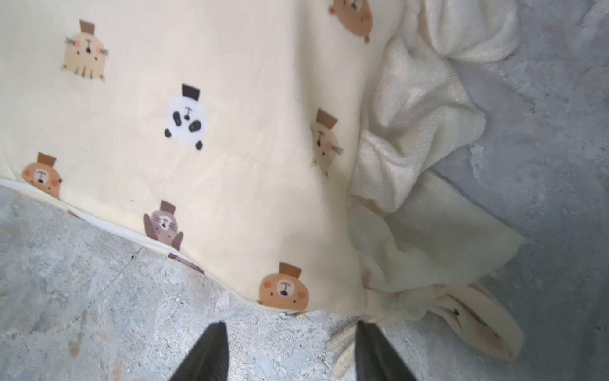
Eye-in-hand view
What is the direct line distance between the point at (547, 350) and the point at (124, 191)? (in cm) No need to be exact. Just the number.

25

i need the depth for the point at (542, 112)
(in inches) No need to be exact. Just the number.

8

